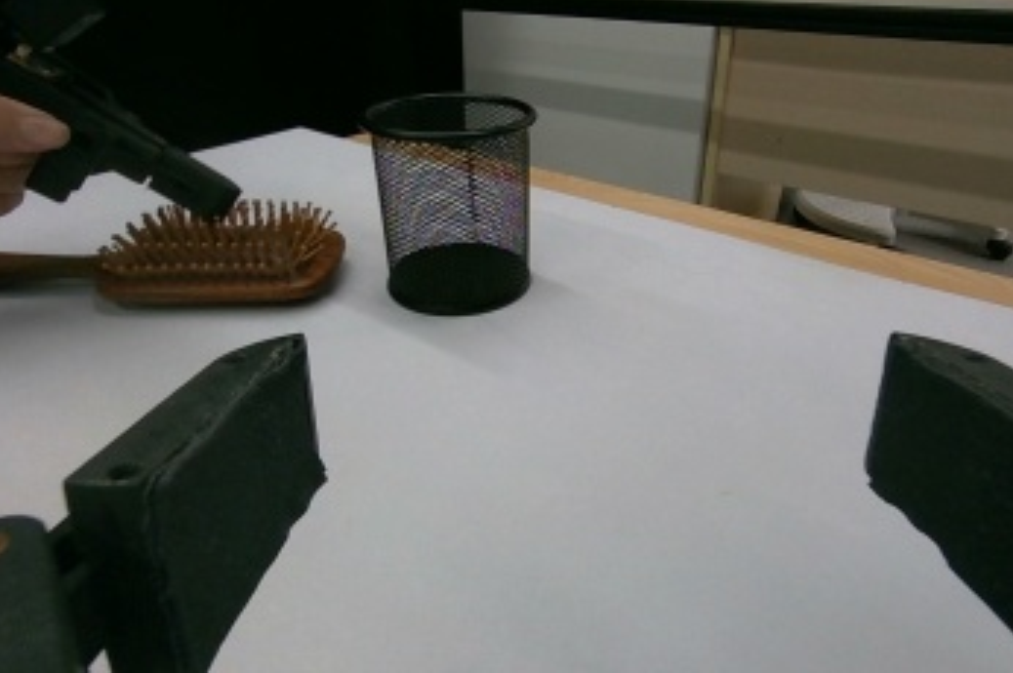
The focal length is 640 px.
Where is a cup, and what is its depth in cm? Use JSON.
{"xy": [449, 138], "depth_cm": 28.9}
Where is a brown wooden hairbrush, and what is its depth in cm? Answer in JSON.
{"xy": [253, 256], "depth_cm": 35.2}
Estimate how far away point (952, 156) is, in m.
1.22
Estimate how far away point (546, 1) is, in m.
1.24
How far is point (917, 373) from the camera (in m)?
0.09
